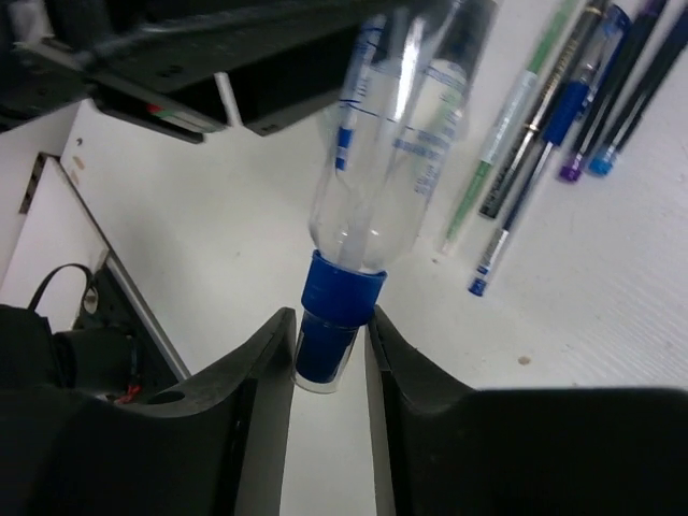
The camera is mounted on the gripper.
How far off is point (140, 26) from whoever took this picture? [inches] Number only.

3.5

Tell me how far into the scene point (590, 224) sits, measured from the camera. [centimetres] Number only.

19.9

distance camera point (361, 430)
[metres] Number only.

0.267

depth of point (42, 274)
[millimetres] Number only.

531

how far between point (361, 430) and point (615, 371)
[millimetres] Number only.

147

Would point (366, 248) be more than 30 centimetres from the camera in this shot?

No

